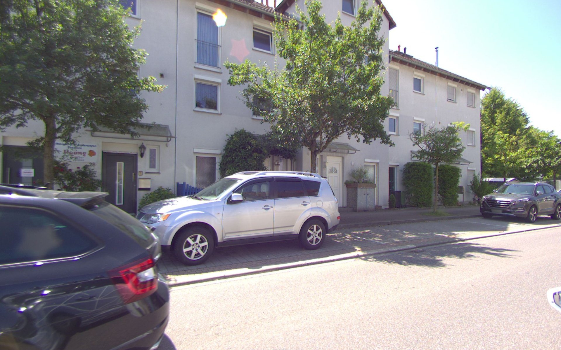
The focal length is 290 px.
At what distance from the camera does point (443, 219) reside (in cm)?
1164

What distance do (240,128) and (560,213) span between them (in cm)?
1725

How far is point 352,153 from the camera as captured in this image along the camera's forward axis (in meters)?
14.4

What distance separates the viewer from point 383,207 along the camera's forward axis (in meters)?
14.4

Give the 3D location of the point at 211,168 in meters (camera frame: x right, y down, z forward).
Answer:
(-2.89, -0.33, 11.62)

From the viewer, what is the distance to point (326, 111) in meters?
7.87

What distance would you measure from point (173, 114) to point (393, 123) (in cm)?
1239

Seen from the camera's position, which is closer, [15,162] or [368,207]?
[15,162]

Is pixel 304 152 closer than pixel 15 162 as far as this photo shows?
No

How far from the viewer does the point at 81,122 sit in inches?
232

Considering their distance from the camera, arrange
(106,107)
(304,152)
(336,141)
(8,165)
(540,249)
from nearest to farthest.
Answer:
(106,107) → (540,249) → (8,165) → (304,152) → (336,141)

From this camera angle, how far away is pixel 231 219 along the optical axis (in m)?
5.46

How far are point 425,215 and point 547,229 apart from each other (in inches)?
150

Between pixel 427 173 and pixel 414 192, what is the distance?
1.32m

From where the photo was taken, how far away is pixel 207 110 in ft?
37.2

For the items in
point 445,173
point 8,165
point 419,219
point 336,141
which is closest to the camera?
point 8,165

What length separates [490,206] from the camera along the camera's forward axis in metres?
12.6

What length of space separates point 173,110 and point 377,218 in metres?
8.39

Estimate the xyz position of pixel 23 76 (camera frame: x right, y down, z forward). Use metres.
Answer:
(-4.14, -1.55, 4.60)

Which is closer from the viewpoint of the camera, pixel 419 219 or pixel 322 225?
pixel 322 225

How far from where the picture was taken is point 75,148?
9140 mm

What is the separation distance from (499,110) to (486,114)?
57.8 inches

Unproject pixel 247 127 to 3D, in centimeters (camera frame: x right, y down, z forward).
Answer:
(-147, -201, 1214)
